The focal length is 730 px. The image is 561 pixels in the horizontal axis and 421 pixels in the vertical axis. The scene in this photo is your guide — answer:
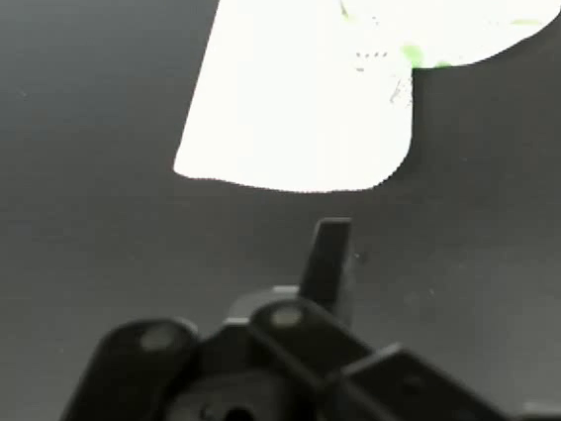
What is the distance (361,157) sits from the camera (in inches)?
17.77

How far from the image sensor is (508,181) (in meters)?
0.449

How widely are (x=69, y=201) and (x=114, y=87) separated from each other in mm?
95

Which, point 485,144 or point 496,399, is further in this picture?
point 496,399

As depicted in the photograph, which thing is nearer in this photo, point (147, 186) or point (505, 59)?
point (505, 59)

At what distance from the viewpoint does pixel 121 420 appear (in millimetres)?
98

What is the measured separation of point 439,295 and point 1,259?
1.037ft

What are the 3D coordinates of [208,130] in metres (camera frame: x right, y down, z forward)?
(-0.045, -0.052, 0.478)

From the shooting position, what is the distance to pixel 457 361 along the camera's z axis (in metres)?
0.527

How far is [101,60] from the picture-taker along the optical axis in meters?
0.475

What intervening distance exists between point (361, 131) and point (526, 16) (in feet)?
0.396

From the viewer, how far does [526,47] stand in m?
0.405

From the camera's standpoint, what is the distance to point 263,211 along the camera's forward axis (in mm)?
501

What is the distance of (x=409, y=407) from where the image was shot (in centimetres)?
8.8

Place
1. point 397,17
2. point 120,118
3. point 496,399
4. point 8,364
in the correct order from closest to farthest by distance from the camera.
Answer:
1. point 397,17
2. point 120,118
3. point 496,399
4. point 8,364

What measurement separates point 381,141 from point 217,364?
0.339 m

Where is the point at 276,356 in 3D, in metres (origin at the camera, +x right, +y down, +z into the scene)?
(0.000, 0.022, 0.112)

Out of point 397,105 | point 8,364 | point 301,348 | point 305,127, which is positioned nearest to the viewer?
point 301,348

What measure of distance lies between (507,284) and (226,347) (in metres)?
0.399

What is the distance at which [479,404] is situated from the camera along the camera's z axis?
0.282 ft

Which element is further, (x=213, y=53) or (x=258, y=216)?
(x=258, y=216)

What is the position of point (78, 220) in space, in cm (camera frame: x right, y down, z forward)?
(-13.6, 0.6, 54.0)

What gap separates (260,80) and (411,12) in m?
0.105
